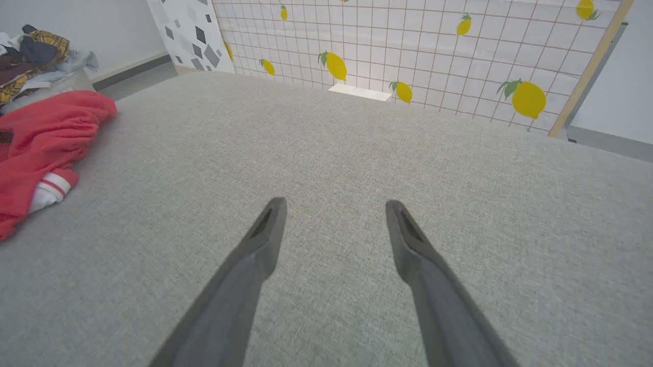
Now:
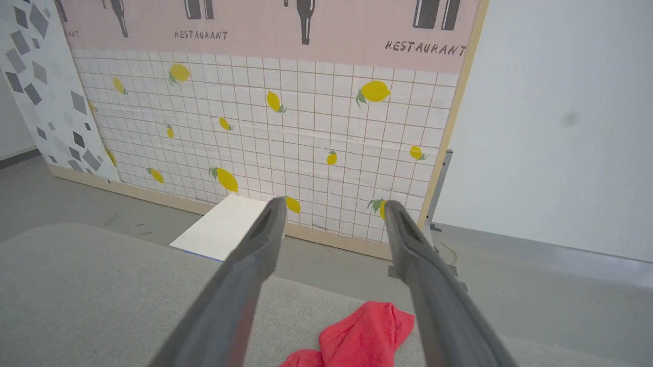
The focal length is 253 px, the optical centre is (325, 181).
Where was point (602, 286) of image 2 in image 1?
out of view
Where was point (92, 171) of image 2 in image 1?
[212, 67]
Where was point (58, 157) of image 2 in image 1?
[183, 56]
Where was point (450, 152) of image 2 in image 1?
[622, 25]
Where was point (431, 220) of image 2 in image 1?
[571, 122]
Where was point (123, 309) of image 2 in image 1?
[285, 103]
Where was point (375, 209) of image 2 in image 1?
[507, 94]
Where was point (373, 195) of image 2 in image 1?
[508, 75]
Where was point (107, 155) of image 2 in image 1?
[225, 48]
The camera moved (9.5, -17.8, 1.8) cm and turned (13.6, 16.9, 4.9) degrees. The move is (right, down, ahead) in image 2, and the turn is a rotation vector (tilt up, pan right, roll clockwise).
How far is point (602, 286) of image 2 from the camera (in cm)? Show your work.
In image 1: out of view, so can't triangulate
Estimated depth ≈ 80.7 cm
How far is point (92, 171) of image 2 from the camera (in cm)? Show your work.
In image 1: (212, 67)
Lens distortion: too large to triangulate
Estimated depth ≈ 113.4 cm
